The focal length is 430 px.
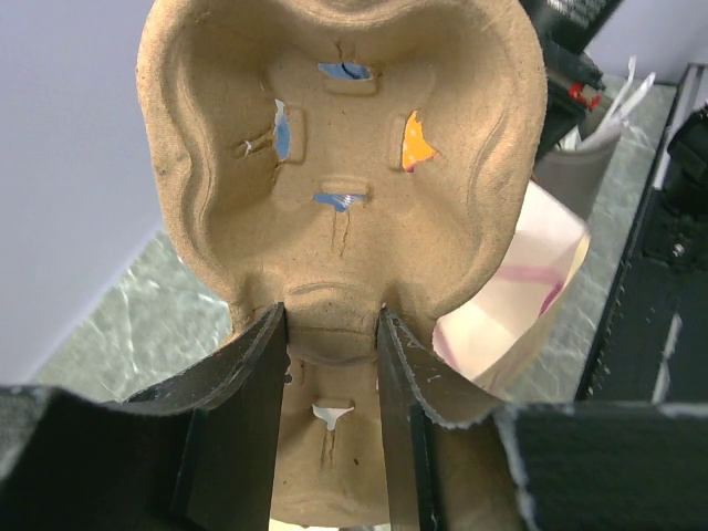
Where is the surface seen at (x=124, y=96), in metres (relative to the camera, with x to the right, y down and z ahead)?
(-0.349, -0.262, 0.656)

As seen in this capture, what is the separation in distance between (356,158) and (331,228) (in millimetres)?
26

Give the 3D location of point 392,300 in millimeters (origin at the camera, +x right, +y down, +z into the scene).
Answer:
(13, 11, 146)

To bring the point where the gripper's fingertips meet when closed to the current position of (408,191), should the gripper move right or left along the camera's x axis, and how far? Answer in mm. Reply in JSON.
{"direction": "right", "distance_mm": 26}

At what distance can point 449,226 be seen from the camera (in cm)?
14.0

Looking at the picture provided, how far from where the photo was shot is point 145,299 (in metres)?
0.70

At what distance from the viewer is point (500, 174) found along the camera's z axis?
0.12 meters

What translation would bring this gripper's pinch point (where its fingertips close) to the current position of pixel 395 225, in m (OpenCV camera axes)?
(0.022, -0.033, 0.009)

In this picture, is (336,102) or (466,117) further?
(336,102)

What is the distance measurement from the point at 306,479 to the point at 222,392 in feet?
0.44

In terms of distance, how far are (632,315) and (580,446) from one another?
0.59m

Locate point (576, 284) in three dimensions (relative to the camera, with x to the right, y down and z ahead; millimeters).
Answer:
(292, 21, 560)

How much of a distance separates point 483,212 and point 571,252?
20.3cm

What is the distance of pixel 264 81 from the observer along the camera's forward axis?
0.14 meters

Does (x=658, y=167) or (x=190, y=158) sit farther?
(x=658, y=167)

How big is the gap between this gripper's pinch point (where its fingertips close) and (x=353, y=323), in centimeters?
0.8

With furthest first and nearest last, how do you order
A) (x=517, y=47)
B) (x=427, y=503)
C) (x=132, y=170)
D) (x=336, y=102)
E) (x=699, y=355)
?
1. (x=132, y=170)
2. (x=699, y=355)
3. (x=336, y=102)
4. (x=517, y=47)
5. (x=427, y=503)

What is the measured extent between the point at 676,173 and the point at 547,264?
40.3cm

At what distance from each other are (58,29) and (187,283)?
38.2 centimetres

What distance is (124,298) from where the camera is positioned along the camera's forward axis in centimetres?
71.6

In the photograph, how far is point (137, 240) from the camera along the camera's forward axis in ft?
2.50

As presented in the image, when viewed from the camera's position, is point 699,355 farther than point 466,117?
Yes

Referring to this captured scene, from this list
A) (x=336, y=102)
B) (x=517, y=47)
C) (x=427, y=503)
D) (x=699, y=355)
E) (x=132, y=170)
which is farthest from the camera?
(x=132, y=170)

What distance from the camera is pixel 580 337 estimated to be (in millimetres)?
525

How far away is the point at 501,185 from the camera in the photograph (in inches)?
4.69

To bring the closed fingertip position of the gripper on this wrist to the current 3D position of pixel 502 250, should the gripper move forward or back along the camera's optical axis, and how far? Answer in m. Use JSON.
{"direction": "back", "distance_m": 0.020}

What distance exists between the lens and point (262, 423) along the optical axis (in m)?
0.10
